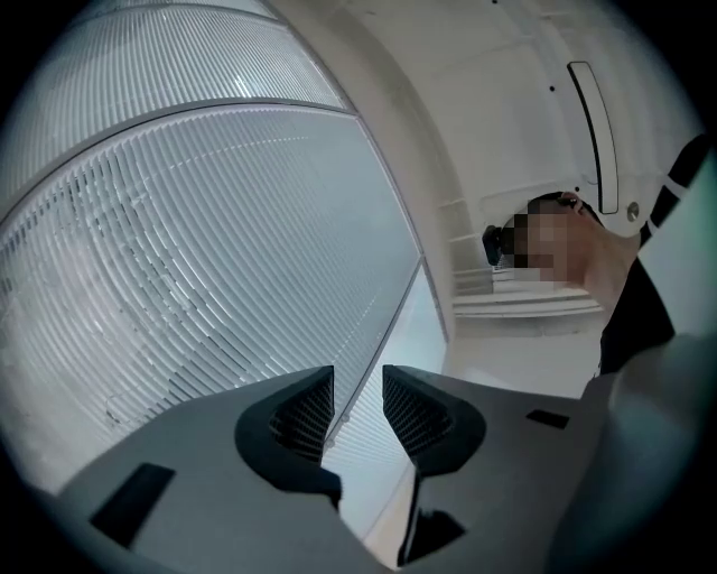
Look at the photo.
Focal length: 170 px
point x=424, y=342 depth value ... 0.972 metres
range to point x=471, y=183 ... 1.290 metres
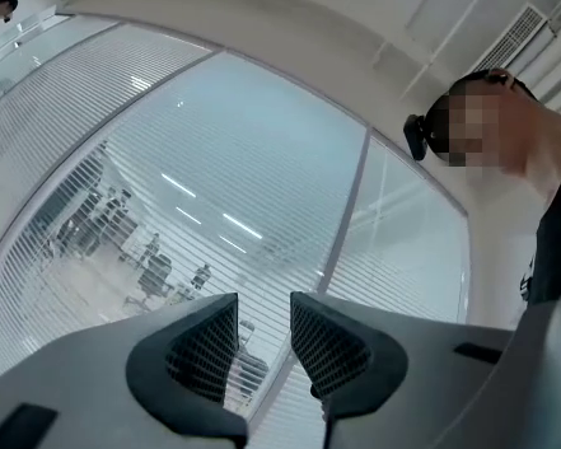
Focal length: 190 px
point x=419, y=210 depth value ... 0.948 metres
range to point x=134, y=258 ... 0.489 metres
